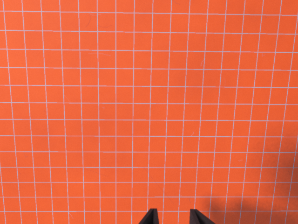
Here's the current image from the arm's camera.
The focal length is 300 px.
10 cm: is the spot at (105, 77) farther than that from the camera? Yes.
Depth reading at the spot at (9, 194)? Use a full sentence. Relative to the camera, the spot at (9, 194) sits at a depth of 23.1 cm.
distance from camera to the spot at (52, 121)? Use a full sentence. Relative to the camera, the spot at (52, 121) sits at a depth of 22.0 cm.
For this image, determine the depth of the spot at (49, 60). Use a full sentence. By my estimate, the spot at (49, 60) is 21.0 cm from the camera.
Tell me the distance from the viewpoint to the spot at (209, 10). Use a full sentence. The image puts the spot at (209, 10) at a depth of 21.1 cm.
What's the straight distance from the spot at (209, 10) over to the spot at (144, 176)? Use a full sentence. The spot at (209, 10) and the spot at (144, 176) are 13.1 cm apart.
Estimate depth: the spot at (259, 194). Use a full sentence. The estimated depth of the spot at (259, 194) from the camera is 24.7 cm.
